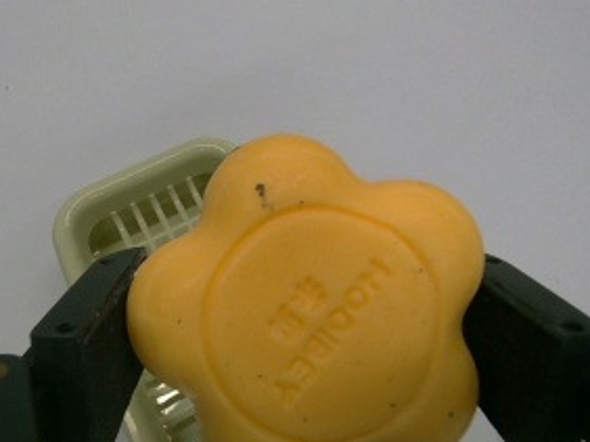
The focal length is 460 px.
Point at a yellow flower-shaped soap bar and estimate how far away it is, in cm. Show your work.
Position in the image: (298, 304)
Opposite edges: (128, 310), (458, 325)
Span in the image = sqrt((458 - 128)^2 + (325 - 310)^2) = 330 px
Real span ≈ 5.5 cm
Depth = focal length * real span / span in the image = 460 * 5.5 / 330 = 7.7 cm
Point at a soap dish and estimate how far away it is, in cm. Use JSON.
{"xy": [139, 208], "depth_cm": 19.3}
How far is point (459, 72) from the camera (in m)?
0.240
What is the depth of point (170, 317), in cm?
7.2
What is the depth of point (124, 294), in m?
0.081
